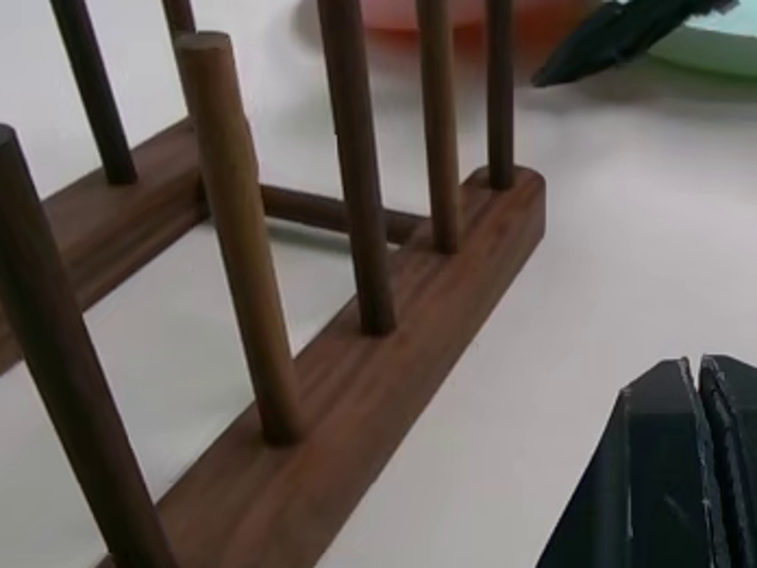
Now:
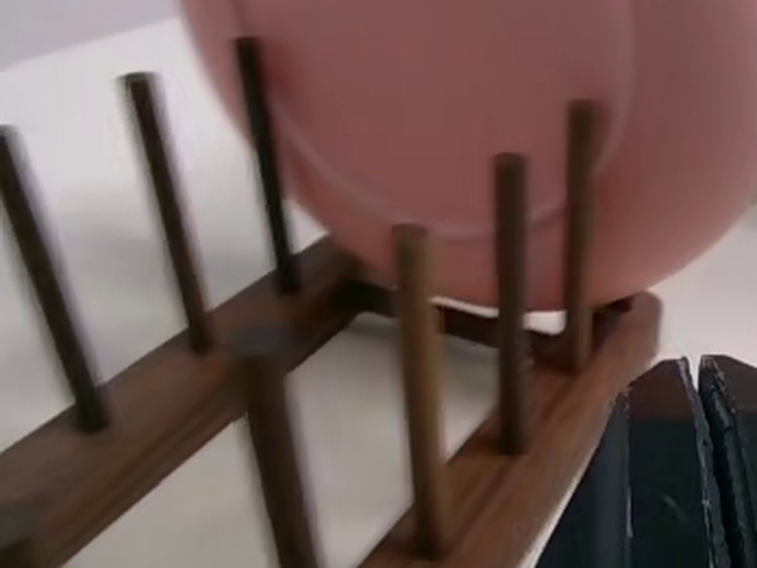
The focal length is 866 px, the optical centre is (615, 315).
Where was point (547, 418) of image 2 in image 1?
[419, 298]
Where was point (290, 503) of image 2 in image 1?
[59, 352]
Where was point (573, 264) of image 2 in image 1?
[436, 125]
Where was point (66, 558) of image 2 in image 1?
out of view
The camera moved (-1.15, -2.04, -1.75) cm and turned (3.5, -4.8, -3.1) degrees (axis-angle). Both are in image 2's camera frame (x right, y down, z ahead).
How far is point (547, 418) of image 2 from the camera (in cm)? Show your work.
Same point in image 1: (419, 298)
Lens distortion: small
Corrected for the turn = (419, 298) rotated by (-3.5, 4.8, 3.1) degrees = (494, 342)
Parallax in y = 342 - 418 = -76 px
Pixels from centre = 342 - 315 = 27 px
Depth = (focal length * move down - pixels from centre * move ahead) / parallax = (866 * (-2.04) - 27 * (-1.75)) / (-76) = (-1766.64 - (-47.25)) / (-76) = -1719.39 / (-76) = 22.6 cm
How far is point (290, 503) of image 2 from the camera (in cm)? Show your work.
Same point in image 1: (59, 352)
Lens distortion: too large to triangulate
Estimated depth ~ 12.8 cm
